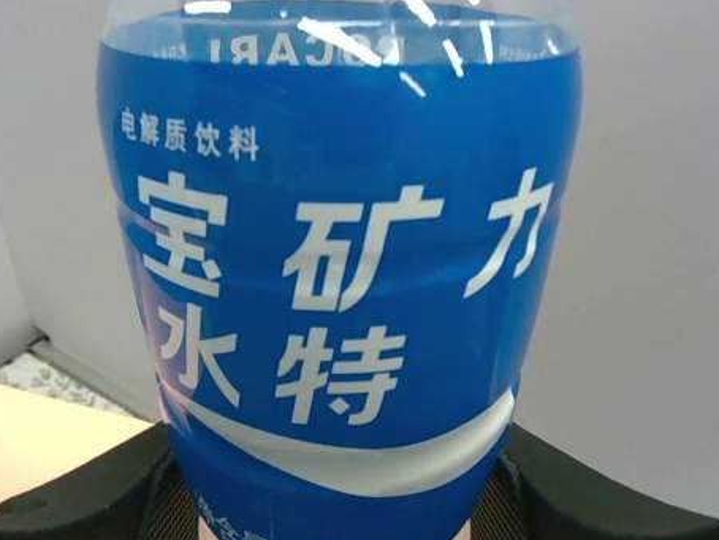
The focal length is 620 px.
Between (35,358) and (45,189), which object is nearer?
(45,189)

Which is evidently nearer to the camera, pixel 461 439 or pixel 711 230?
pixel 461 439

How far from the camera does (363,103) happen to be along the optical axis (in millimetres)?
57

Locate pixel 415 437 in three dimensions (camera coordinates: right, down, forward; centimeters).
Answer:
(0.7, 2.0, 7.4)

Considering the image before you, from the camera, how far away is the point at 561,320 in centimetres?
45.9

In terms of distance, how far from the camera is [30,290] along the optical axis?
80.4 centimetres

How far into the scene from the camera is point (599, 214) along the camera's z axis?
41.4 centimetres

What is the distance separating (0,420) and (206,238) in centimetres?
20.6

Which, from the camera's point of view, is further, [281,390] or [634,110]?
[634,110]

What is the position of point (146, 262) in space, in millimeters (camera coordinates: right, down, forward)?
(-24, -1, 70)

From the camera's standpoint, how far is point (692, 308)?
1.354 feet

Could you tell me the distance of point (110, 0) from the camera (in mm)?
514

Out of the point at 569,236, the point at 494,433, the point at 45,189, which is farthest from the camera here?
the point at 45,189

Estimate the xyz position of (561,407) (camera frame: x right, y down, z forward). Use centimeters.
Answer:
(16.1, 11.0, 49.3)

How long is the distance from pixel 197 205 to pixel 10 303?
0.871 meters

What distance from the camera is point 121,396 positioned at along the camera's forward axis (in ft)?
2.531

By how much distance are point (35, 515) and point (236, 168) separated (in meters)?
0.044

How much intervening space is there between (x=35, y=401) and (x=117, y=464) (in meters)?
0.170

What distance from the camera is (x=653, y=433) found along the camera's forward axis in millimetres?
466

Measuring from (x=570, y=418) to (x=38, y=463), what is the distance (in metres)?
0.403

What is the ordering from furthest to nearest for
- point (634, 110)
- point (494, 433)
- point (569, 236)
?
point (569, 236), point (634, 110), point (494, 433)

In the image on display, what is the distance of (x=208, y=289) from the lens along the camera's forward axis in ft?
0.214

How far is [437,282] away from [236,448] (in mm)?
32
